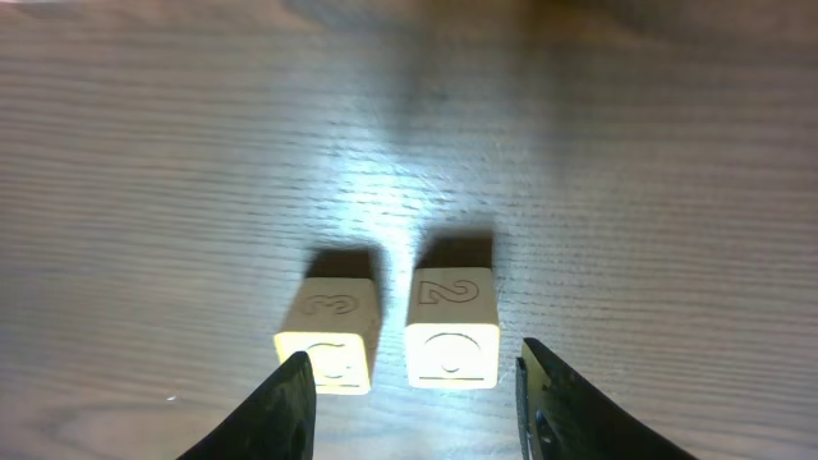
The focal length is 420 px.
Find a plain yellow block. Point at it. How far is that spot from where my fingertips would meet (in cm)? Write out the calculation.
Where the fingertips would meet: pixel (403, 380), depth ≈ 9.5 cm
Plain yellow block: pixel (330, 326), depth ≈ 13.8 cm
Ahead = object depth − fingertip depth = 13.8 − 9.5 = 4.3 cm
Right of the fingertips ≈ -2.5 cm
Down from the fingertips ≈ -0.2 cm
Straight-line distance = √(ahead² + right² + down²) = √(4.3² + (-2.5)² + (-0.2)²) = 5.0 cm
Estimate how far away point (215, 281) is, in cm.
16.8
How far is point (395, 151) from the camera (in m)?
0.133
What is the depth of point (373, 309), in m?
0.154
